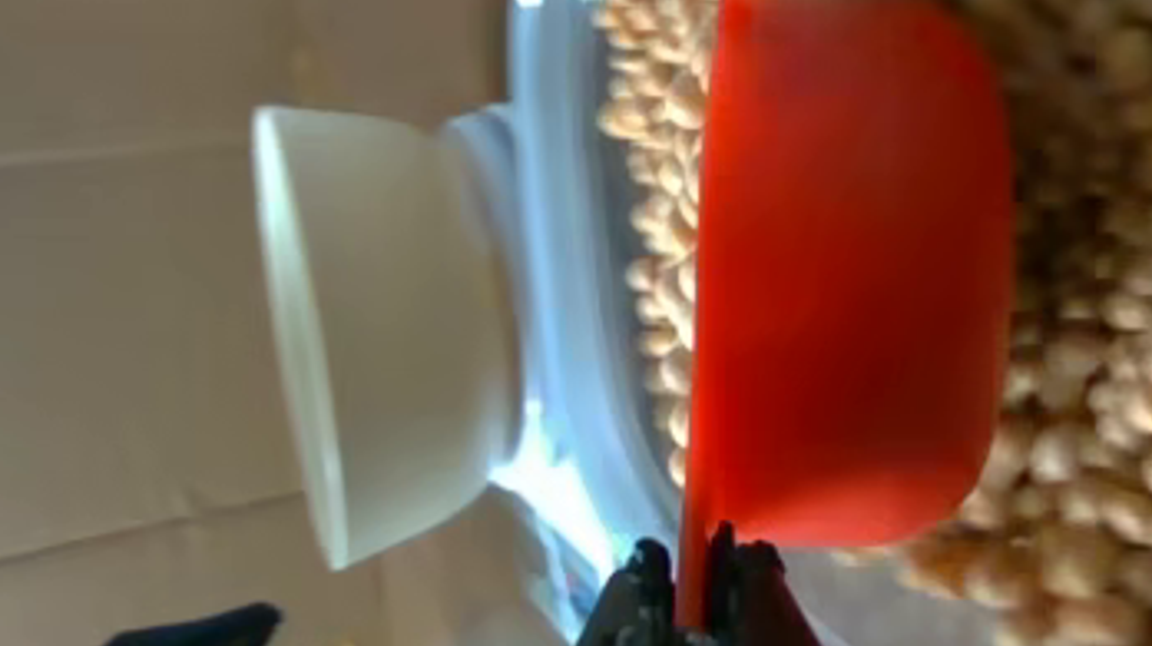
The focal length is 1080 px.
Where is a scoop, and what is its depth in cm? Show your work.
Position in the image: (852, 273)
Edge pixels: (697, 303), (1008, 321)
Apparent span = √((1008 - 697)² + (321 - 303)²) = 312 px
Real span ≈ 3.0 cm
Depth = focal length · real span / apparent span = 1080 · 3.0 / 312 = 10.4 cm
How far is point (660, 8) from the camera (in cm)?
17.2
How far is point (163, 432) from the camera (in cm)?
109.4
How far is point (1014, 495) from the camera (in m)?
0.128
